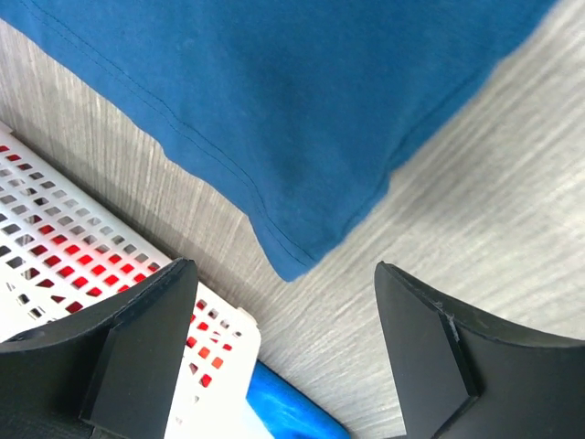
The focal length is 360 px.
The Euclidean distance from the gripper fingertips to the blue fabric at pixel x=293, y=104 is 6.5 centimetres.
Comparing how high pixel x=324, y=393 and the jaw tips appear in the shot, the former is lower.
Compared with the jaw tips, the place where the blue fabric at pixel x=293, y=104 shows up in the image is higher.
